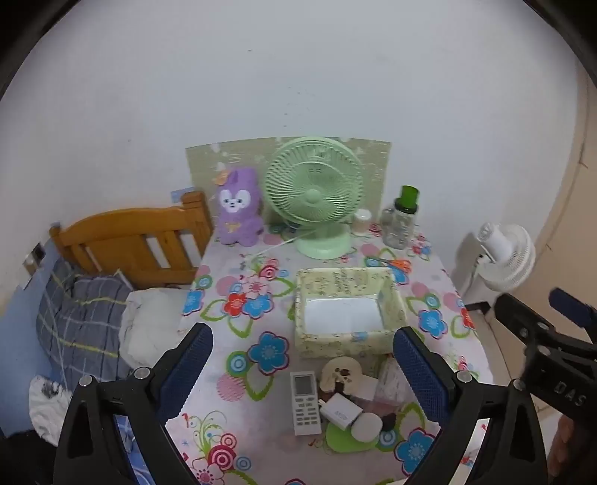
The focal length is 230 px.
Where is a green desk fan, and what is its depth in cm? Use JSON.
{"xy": [312, 184], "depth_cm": 43.3}
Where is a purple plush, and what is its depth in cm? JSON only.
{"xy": [239, 196], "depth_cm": 59.6}
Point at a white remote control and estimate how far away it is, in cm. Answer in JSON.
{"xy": [305, 408], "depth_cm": 33.2}
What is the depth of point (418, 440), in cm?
27.8
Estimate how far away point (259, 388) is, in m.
0.38
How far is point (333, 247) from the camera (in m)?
0.63
